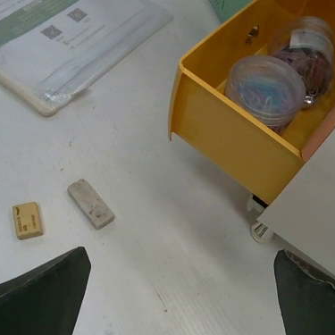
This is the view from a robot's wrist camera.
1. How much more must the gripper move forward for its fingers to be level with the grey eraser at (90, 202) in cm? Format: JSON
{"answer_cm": 15.3}
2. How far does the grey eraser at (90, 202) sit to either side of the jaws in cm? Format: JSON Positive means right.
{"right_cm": -10.0}
